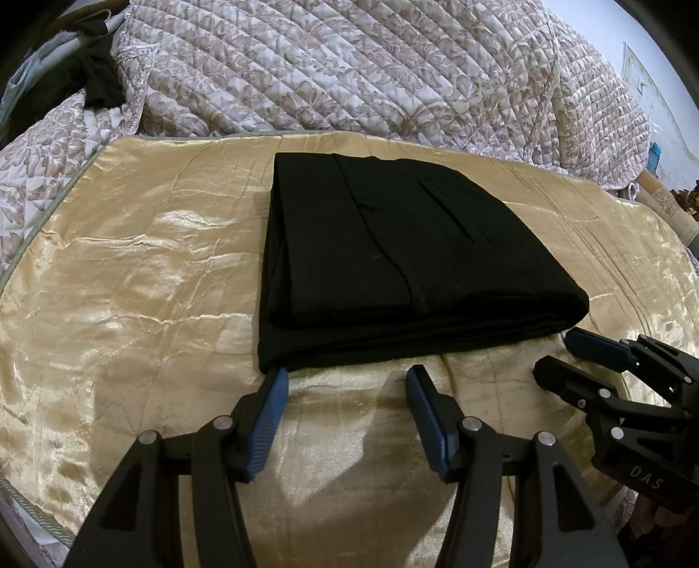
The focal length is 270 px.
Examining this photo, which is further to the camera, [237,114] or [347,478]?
[237,114]

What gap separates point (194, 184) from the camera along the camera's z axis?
227 mm

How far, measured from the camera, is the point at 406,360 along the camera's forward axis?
12.7 centimetres

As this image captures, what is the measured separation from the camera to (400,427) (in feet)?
0.346

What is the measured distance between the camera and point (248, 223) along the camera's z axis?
20.3 centimetres

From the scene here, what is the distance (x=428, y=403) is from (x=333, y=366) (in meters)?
0.051

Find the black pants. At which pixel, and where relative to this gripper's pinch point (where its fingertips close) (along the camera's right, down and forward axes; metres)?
(393, 258), offset (0.023, -0.055, -0.004)

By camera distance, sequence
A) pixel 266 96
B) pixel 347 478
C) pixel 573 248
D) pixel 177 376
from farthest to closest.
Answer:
1. pixel 266 96
2. pixel 573 248
3. pixel 177 376
4. pixel 347 478

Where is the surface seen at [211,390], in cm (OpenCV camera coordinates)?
(-6.3, 4.2, 10.9)

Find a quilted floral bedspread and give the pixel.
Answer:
[350, 66]

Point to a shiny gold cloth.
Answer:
(131,262)

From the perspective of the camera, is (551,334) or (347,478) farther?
(551,334)

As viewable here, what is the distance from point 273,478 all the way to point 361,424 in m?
0.044

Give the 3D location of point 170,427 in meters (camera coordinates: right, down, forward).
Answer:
(-0.079, 0.057, 0.093)

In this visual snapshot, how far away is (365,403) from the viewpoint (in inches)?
4.43

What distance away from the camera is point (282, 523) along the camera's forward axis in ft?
0.244

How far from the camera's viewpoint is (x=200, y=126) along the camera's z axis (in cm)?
31.9

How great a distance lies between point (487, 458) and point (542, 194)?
0.403 meters

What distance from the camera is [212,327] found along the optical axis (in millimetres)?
135

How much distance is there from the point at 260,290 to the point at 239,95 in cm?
36.4
